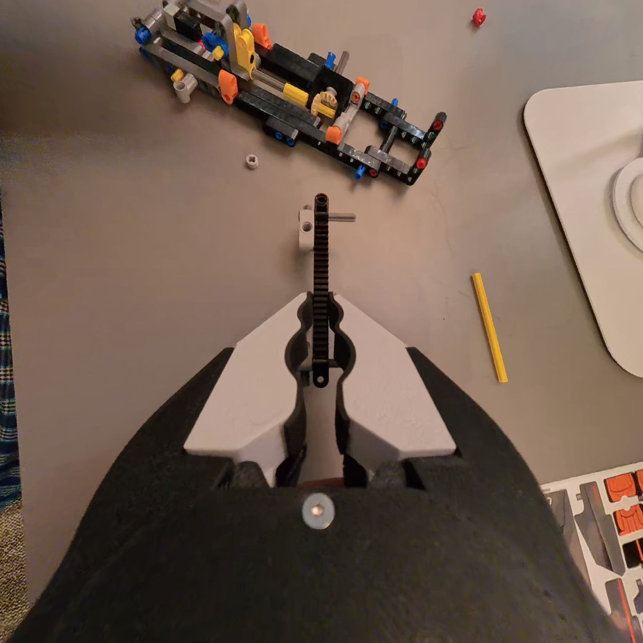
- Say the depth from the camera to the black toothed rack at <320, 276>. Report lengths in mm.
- 145 millimeters
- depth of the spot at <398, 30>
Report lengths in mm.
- 212 millimeters
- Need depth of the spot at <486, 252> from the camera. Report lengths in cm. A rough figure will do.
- 19 centimeters
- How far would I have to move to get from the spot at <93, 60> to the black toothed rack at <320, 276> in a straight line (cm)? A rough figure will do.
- 21 centimeters
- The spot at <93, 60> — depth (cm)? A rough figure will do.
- 18 centimeters
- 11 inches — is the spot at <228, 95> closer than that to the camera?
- yes
